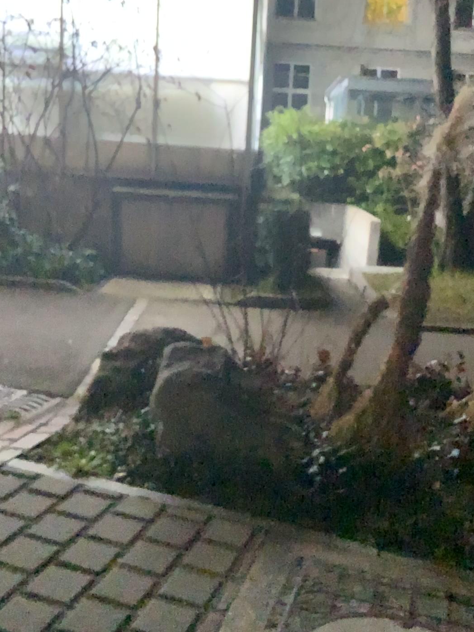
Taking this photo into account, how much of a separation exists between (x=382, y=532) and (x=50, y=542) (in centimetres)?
130

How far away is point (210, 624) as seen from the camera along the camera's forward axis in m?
2.36

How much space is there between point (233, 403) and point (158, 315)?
137 centimetres

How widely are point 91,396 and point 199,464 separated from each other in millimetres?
1082

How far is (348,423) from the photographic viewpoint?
135 inches

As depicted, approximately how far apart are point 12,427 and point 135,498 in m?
1.01

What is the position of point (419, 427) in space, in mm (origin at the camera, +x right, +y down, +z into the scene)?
(989, 600, 3943)

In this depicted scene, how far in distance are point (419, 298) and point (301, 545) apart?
3.89 feet

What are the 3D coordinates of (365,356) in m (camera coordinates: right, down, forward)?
(0.71, 0.22, 4.00)

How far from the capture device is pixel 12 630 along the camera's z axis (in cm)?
226

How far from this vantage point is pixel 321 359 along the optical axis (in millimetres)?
4133

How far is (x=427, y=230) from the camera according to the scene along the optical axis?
315cm

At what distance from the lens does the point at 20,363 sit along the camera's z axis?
4711 millimetres

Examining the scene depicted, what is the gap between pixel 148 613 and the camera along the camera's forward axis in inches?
94.1

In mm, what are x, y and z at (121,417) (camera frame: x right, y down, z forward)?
(-604, 529, 3881)

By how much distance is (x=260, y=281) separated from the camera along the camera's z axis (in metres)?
4.54

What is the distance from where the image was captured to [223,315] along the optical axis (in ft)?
14.5
